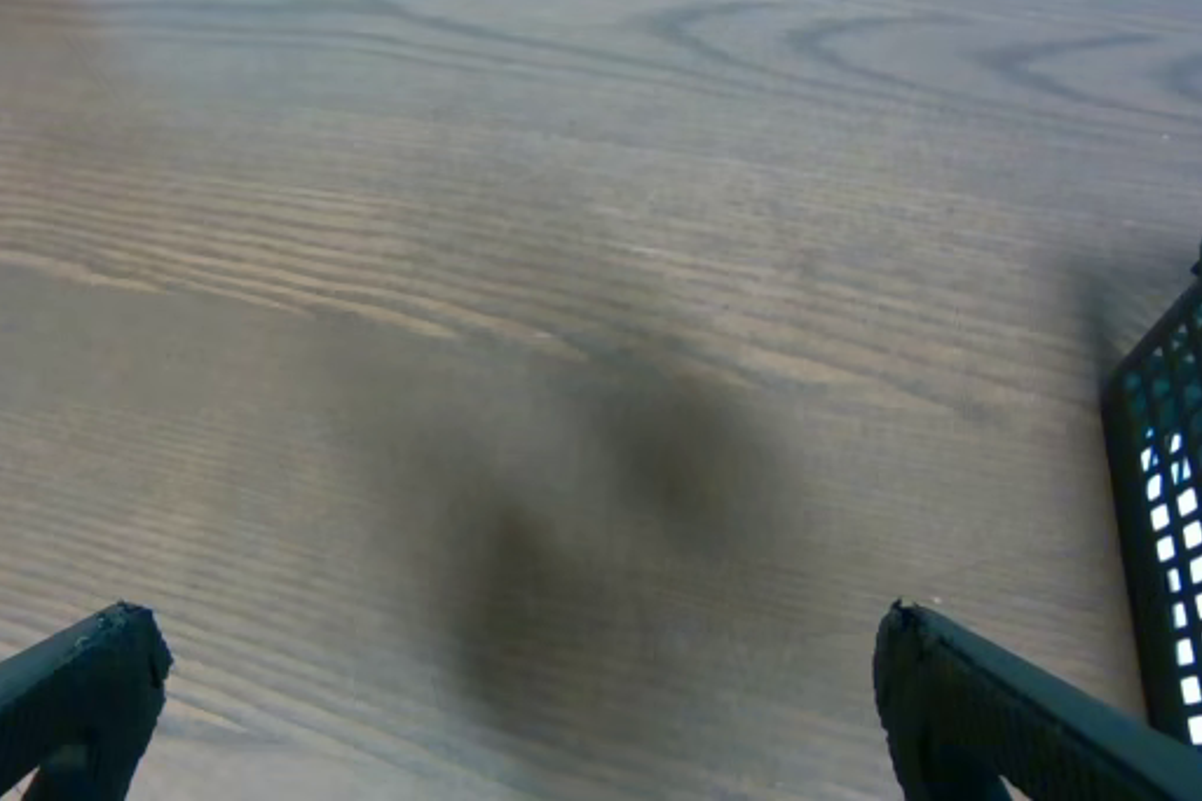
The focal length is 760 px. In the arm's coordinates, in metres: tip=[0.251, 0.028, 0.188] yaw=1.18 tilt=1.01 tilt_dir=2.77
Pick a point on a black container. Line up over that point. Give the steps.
Black container: at (1177, 394)
Where the gripper would land: (524, 775)
Error right in the picture ~ 0.239 m
Error up in the picture ~ 0.119 m
Picture right, in the arm's axes = (cos(yaw), sin(yaw)) = (cos(1.18), sin(1.18)) = (0.381, 0.925)
Picture up, in the arm's axes = (-sin(yaw), cos(yaw)) = (-0.925, 0.381)
Move = error right * picture right + error up * picture up = 0.239 * (0.381, 0.925) + 0.119 * (-0.925, 0.381) = (-0.019, 0.266) m
Goal = tip + move = (0.251, 0.028) + (-0.019, 0.266) = (0.232, 0.294) m
Length of the move = sqrt((-0.019)**2 + 0.266**2) = 0.267 m
Lined up to begin with (within 0.02 m)? 0.267 >= 0.02, so no
